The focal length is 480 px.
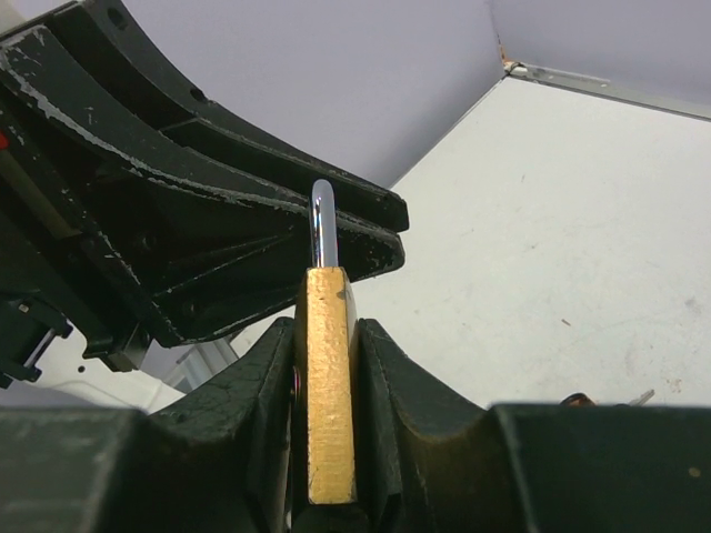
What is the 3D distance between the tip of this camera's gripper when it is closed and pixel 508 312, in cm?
51.7

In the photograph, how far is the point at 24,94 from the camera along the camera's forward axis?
9.9 cm

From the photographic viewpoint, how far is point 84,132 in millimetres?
106

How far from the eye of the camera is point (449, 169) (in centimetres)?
81.4

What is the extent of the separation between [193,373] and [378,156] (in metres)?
0.496

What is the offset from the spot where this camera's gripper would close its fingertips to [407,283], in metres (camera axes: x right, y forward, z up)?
(0.085, 0.568, -0.007)

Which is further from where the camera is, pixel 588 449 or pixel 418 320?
pixel 418 320

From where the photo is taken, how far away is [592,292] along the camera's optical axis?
1.938ft

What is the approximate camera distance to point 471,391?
58.4 centimetres

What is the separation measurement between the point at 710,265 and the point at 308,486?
61.7 centimetres

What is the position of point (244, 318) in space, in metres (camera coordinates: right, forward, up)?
(-0.036, 0.156, -0.017)

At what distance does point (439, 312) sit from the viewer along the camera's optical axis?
0.665 metres

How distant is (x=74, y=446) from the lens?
1.23 inches

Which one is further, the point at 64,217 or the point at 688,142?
the point at 688,142

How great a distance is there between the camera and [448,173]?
2.655 feet

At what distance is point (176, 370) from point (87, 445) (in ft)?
2.741

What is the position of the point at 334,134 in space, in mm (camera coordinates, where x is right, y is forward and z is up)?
(-35, 801, 219)

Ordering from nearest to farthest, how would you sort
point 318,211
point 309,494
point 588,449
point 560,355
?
1. point 588,449
2. point 309,494
3. point 318,211
4. point 560,355

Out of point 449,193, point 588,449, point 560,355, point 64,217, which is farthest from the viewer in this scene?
point 449,193

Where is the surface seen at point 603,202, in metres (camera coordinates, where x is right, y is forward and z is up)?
(0.331, 0.654, 0.085)

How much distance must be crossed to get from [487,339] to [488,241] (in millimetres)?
154

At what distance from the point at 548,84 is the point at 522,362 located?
515 mm

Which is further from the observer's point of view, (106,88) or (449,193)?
(449,193)

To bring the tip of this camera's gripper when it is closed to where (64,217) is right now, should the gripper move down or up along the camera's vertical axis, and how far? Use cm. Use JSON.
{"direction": "up", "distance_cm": 3.0}

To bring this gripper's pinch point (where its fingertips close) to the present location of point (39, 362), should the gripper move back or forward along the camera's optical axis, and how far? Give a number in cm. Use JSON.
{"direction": "forward", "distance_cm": 30.6}

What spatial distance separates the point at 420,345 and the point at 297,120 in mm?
391

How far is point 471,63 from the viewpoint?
90.3cm
